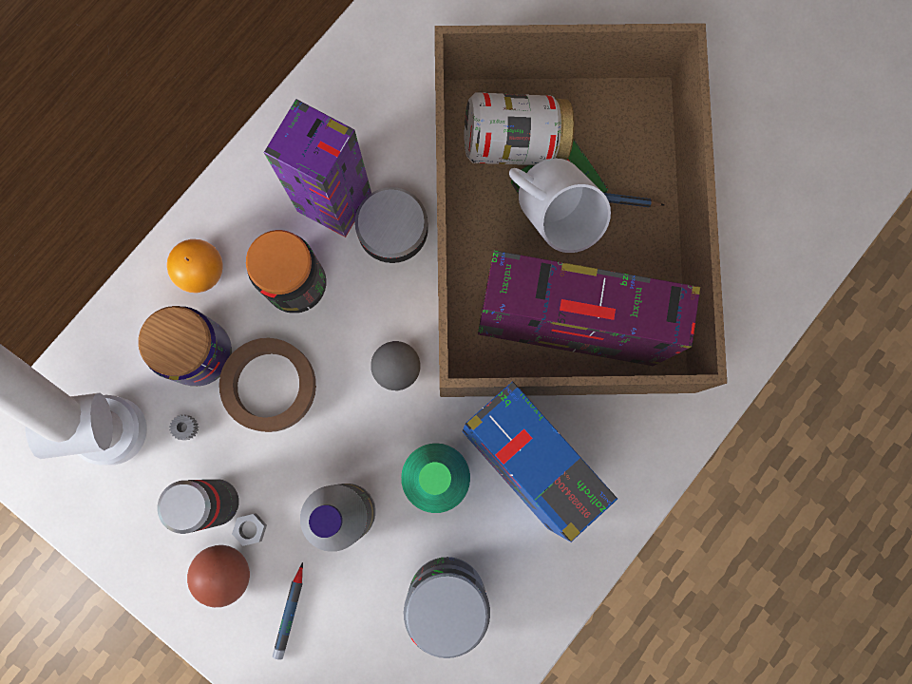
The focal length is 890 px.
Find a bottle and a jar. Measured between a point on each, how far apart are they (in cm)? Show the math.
Bottle: at (435, 478), depth ~ 82.6 cm
Jar: at (518, 128), depth ~ 97.3 cm
Gap in the image plane ~ 37.0 cm
Depth gap = 97.3 - 82.6 = 14.7 cm
Straight-line distance = sqrt(gap in the image plane**2 + depth gap**2) = sqrt(37.0**2 + 14.7**2) = 39.8 cm
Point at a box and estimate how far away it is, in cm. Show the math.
Pixel: (539, 464)
Edge pixels: (485, 405), (591, 523)
Apparent size = sqrt((591 - 485)**2 + (523 - 405)**2) = 159 px
Physical size ~ 14.8 cm
Distance = focal length * physical size / apparent size = 890 * 14.8 / 159 = 82.8 cm
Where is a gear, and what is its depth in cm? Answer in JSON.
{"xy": [178, 427], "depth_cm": 102.0}
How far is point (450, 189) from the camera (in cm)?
107.4
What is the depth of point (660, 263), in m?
1.064
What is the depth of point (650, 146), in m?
1.085
